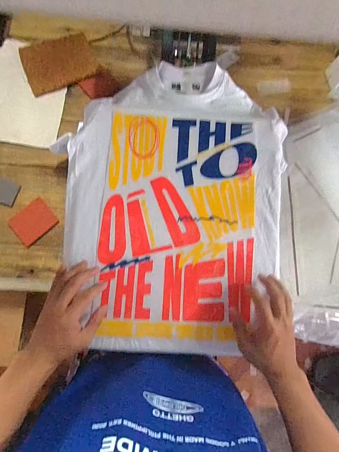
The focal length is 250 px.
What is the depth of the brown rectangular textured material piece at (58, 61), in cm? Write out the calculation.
Opposite edges: (25, 74), (92, 50)
Real size ≈ 17.1 cm
Size in the image = √((92 − 25)² + (74 − 50)²) = 71 px
Distance = focal length × real size / size in the image = 250 × 17.1 / 71 = 60.2 cm
